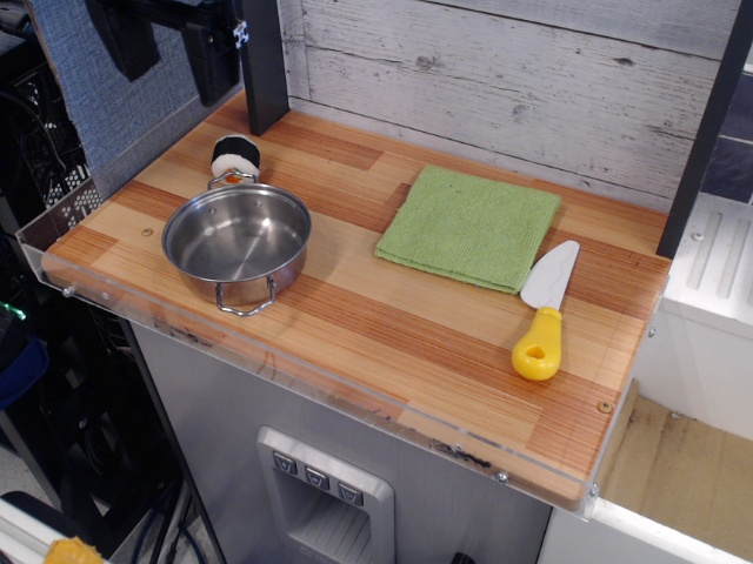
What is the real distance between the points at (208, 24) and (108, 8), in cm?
6.5
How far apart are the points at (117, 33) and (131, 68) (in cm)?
2.2
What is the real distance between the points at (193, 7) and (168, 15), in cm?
1.3
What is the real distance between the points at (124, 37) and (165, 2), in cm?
3.8
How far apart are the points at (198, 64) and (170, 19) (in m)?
0.03
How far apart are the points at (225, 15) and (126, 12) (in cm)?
6.8
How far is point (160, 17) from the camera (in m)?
0.36
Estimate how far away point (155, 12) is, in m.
0.36
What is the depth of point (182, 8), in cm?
35.7
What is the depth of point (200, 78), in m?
0.37
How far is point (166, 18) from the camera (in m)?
0.36
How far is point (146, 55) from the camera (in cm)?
40.3
